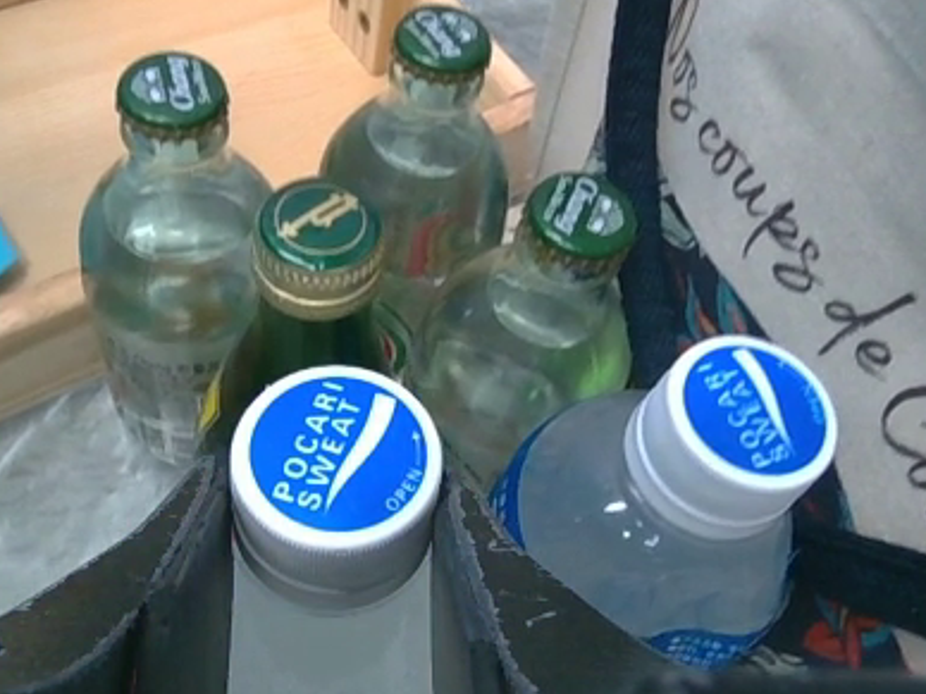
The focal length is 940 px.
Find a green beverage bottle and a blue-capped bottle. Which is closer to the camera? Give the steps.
Green beverage bottle: pixel (163, 239), depth ≈ 25.5 cm
Blue-capped bottle: pixel (652, 499), depth ≈ 16.5 cm
Depths: 16.5 < 25.5
Closer to the camera: blue-capped bottle
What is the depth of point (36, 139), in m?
0.430
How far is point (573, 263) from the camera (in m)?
0.224
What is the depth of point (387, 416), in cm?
13.4
